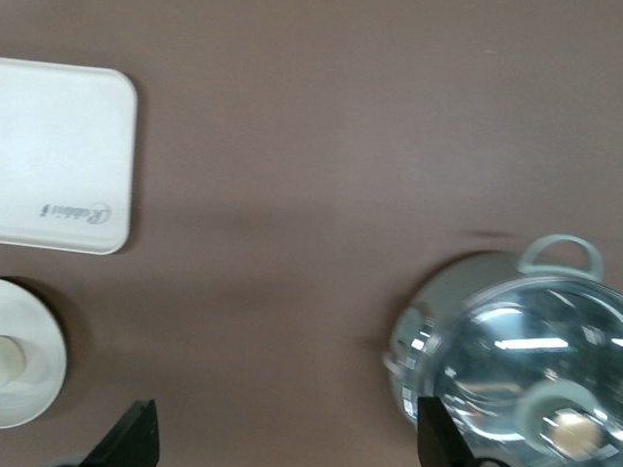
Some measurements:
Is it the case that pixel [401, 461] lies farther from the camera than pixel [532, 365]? yes
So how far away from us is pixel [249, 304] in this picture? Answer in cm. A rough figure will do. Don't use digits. fifty-five centimetres
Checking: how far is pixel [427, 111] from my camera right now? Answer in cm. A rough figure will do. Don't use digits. fifty-one centimetres
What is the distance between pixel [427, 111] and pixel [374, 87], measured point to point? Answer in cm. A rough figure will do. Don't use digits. seven centimetres
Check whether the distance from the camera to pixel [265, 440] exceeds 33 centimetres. yes
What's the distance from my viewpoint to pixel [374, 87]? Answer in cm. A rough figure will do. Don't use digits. fifty-one centimetres
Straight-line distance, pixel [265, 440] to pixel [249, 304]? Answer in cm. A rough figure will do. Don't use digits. eighteen centimetres
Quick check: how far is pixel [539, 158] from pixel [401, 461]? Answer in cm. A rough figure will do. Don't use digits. forty-one centimetres
